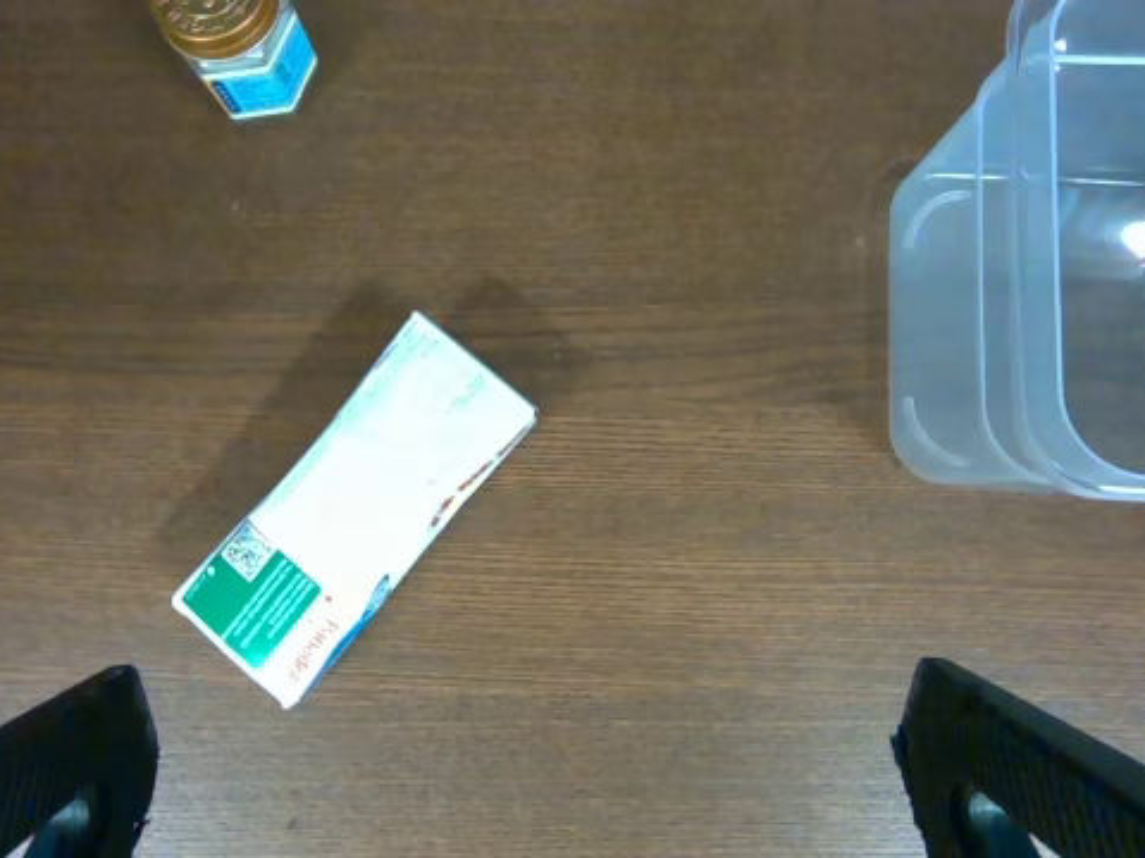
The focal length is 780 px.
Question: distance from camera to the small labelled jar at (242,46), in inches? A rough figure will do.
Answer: About 10 in.

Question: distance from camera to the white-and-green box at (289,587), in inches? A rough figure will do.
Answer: About 9 in.

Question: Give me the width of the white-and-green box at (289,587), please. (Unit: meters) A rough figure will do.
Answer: About 0.05 m.

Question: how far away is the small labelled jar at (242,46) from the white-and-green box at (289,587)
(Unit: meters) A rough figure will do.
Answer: About 0.18 m.

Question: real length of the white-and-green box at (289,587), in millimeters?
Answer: About 116 mm.

